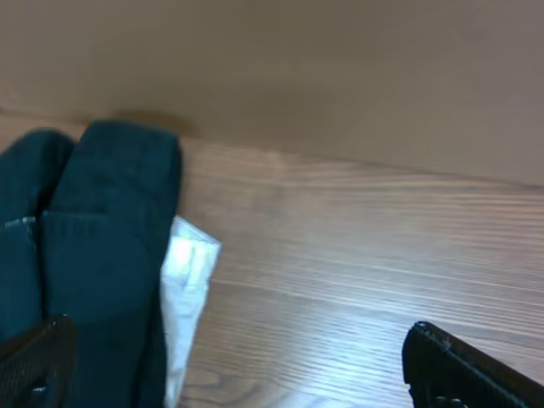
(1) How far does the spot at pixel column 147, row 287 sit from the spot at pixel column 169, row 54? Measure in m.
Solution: 0.199
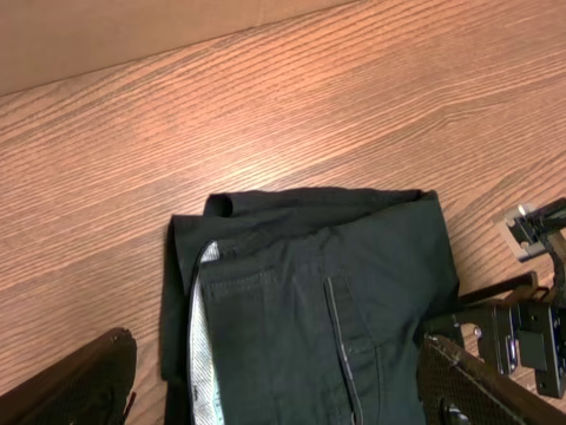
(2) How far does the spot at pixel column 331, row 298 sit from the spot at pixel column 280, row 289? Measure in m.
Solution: 0.050
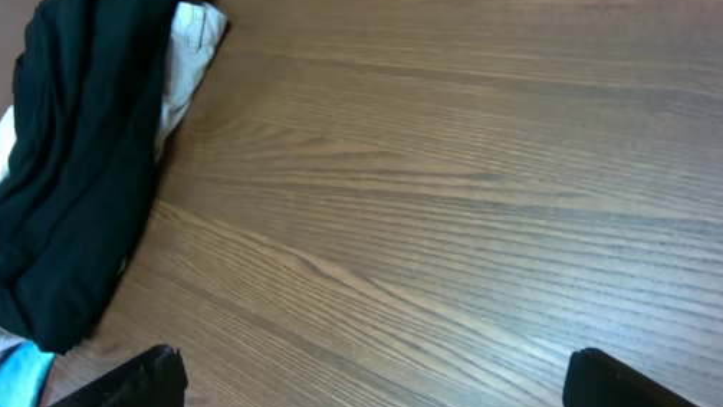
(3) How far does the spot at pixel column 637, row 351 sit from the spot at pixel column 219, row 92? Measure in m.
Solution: 0.519
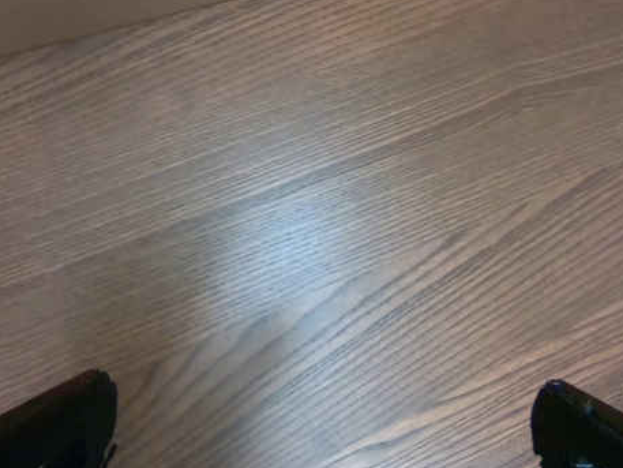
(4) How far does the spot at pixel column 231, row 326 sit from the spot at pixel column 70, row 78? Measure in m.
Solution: 0.228
